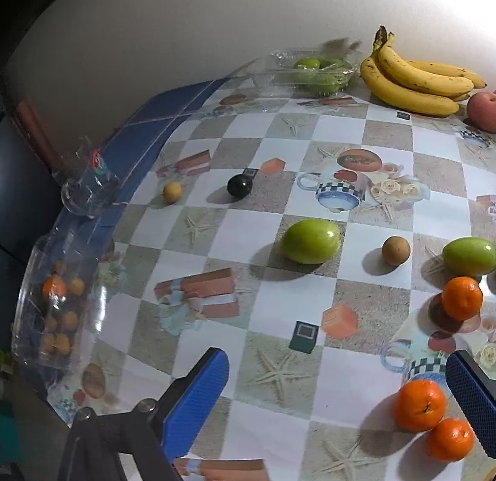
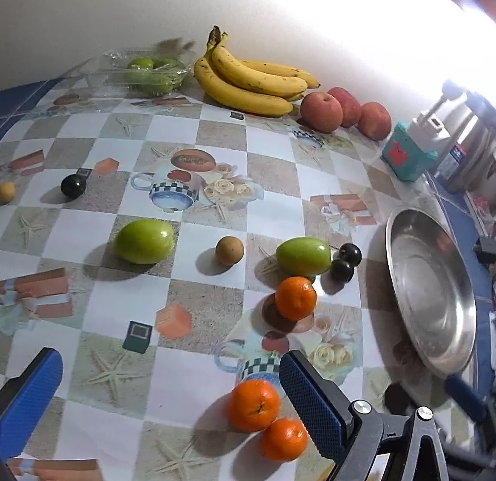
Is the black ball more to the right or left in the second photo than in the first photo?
Left
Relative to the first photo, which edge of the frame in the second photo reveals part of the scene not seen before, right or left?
Right
